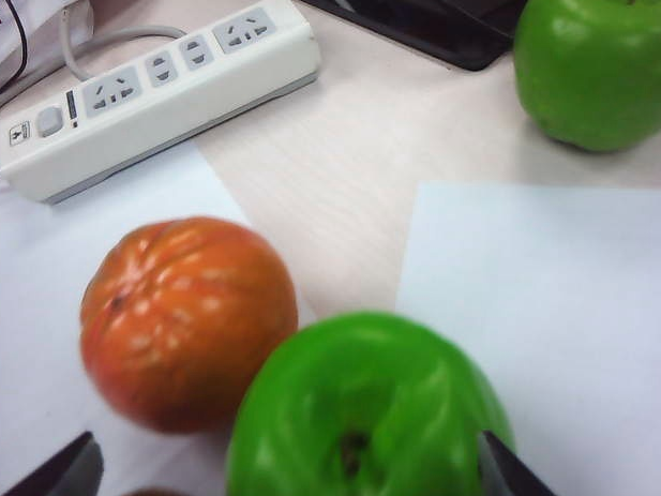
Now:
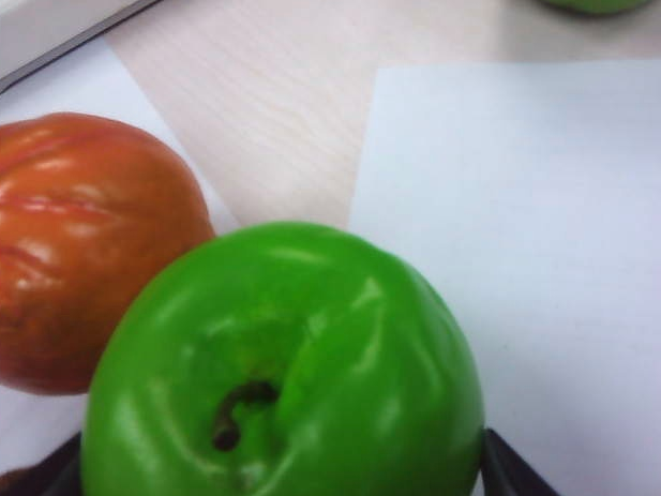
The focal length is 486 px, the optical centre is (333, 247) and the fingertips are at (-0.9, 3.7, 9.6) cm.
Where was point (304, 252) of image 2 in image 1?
[392, 339]
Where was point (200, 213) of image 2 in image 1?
[292, 295]
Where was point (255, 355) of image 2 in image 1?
[354, 411]
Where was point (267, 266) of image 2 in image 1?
[364, 347]
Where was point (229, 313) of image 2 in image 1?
[337, 380]
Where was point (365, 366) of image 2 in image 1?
[440, 423]
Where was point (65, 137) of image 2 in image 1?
[206, 237]
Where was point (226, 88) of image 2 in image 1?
[294, 189]
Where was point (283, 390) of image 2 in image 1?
[372, 437]
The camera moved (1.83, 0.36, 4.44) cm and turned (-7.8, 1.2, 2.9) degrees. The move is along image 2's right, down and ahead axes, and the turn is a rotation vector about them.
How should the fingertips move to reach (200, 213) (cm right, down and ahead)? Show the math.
Same point in image 1: (292, 295)
Lens distortion: small
Corrected for the turn = (292, 295) rotated by (7.8, -1.2, -2.9) degrees = (283, 231)
Disparity in x = 283 - 200 = 83 px
Pixels from centre = 283 - 333 = -50 px
Depth = (focal length · move right - pixels from centre · move ahead) / disparity = (486 · 1.83 - (-50) · 4.44) / 83 = (889.38 - (-222)) / 83 = 1111.38 / 83 = 13.4 cm
Right of the camera = (x - centre x) · depth / focal length = (200 - 333) · 13.4 / 486 = -3.7 cm
Down from the camera = (y - centre y) · depth / focal length = (213 - 247) · 13.4 / 486 = -0.9 cm
Offset = (right, down, depth) - fingertips = (-3.7, -0.9, 13.4) - (-0.9, 3.7, 9.6) = (-2.8, -4.6, 3.8) cm
If I closed now, would that point be between the fingertips? no
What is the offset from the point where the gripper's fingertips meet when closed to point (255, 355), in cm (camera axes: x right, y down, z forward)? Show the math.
Same point in image 1: (354, 411)
Lens distortion: small
Corrected for the turn = (354, 411) rotated by (7.8, -1.2, -2.9) degrees = (350, 339)
Disparity in x = 350 - 255 = 95 px
Pixels from centre = 350 - 333 = 17 px
Depth = (focal length · move right - pixels from centre · move ahead) / disparity = (486 · 1.83 - 17 · 4.44) / 95 = (889.38 - 75.48) / 95 = 813.9 / 95 = 8.6 cm
Right of the camera = (x - centre x) · depth / focal length = (255 - 333) · 8.6 / 486 = -1.4 cm
Down from the camera = (y - centre y) · depth / focal length = (355 - 247) · 8.6 / 486 = 1.9 cm
Offset = (right, down, depth) - fingertips = (-1.4, 1.9, 8.6) - (-0.9, 3.7, 9.6) = (-0.5, -1.8, -1.0) cm
If I closed now, would that point be between the fingertips? no
